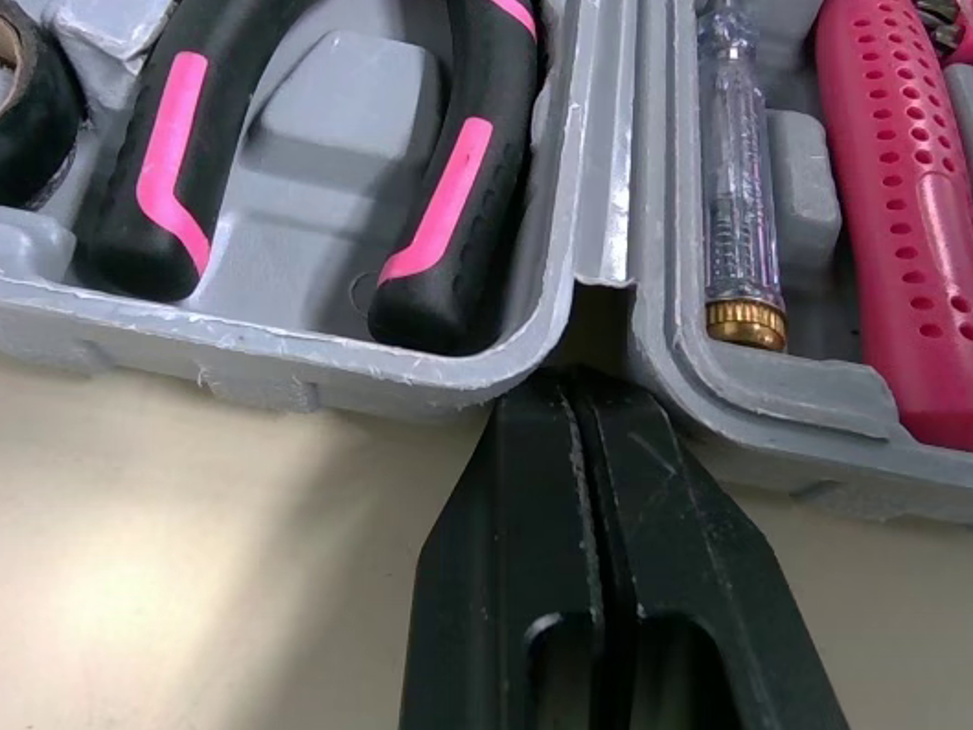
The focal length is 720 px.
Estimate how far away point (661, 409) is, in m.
0.075
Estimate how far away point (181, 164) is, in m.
0.085
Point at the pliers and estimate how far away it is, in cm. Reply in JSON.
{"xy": [480, 103], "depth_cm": 9.5}
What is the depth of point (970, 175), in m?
0.114
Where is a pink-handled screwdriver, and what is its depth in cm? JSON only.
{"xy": [929, 210], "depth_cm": 10.0}
